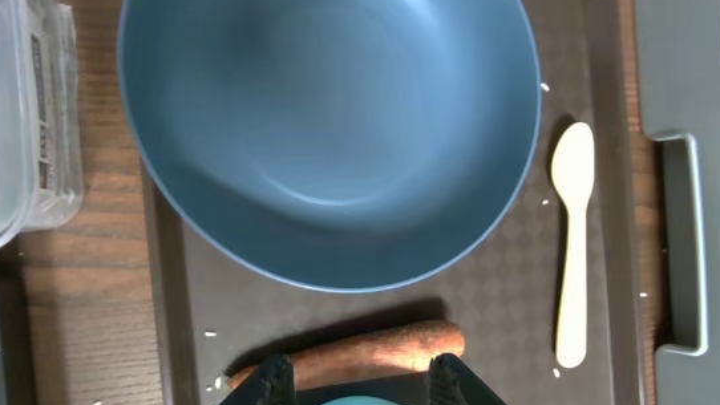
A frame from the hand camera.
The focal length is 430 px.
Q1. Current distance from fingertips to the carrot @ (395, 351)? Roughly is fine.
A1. 14 centimeters

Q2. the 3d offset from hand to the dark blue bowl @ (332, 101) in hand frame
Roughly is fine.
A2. left: 1 centimeter; up: 3 centimeters; forward: 18 centimeters

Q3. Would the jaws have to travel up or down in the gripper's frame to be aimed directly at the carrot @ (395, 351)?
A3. down

